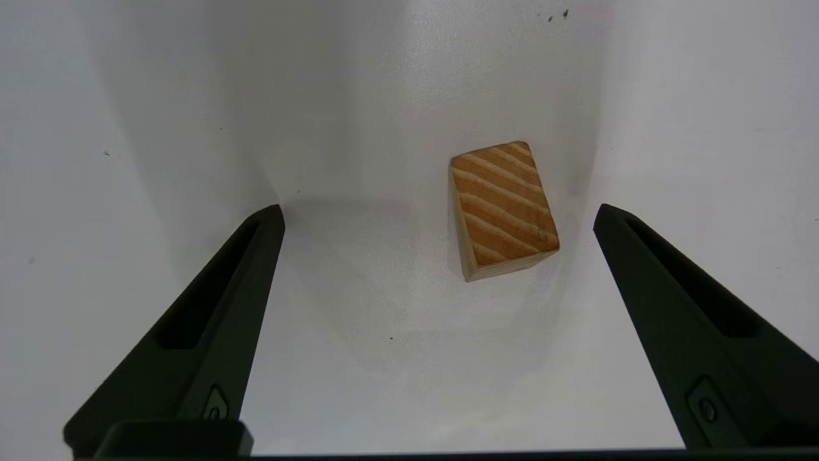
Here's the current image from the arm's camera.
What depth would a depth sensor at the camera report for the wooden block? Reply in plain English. That's 122 mm.
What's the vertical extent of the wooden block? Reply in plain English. It stands 26 mm high.
